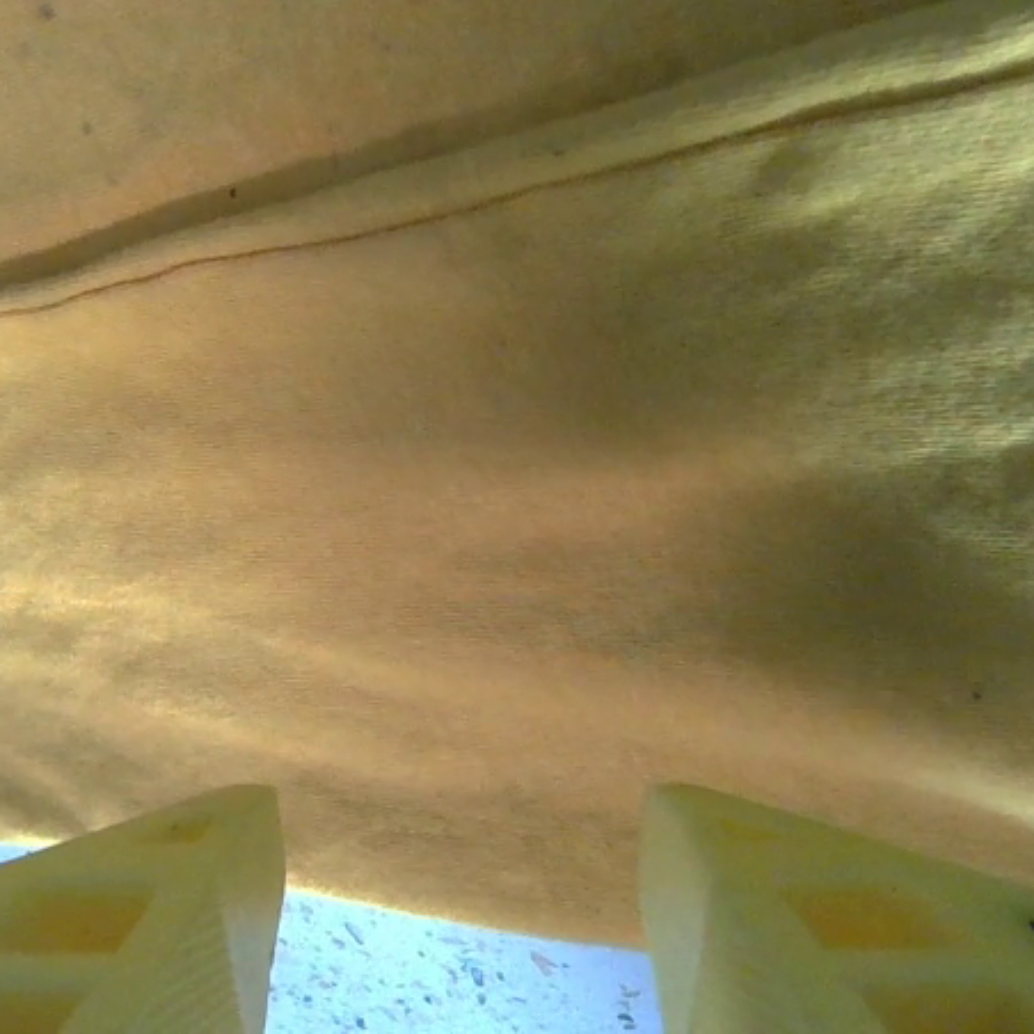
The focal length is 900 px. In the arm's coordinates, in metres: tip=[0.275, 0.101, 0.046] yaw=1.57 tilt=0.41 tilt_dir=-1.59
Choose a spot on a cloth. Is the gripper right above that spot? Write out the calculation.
Cloth: at (442, 463)
Spot straight below the gripper: (563, 635)
Gap right in the image ≈ -0.018 m
Gap up in the image ≈ 0.023 m
Image right, in the arm's axes = (cos(yaw), sin(yaw)) = (cos(1.57), sin(1.57)) = (0.001, 1.000)
Image up, in the arm's axes = (-sin(yaw), cos(yaw)) = (-1.000, 0.001)
Move = gap right × image right + gap up × image up = -0.018 × (0.001, 1.000) + 0.023 × (-1.000, 0.001) = (-0.023, -0.018) m
Goal = tip + move = (0.275, 0.101) + (-0.023, -0.018) = (0.252, 0.083) m
Distance to move = √((-0.023)² + (-0.018)²) = 0.029 m
Lined up (within 0.02 m)? 0.029 ≥ 0.02, so no
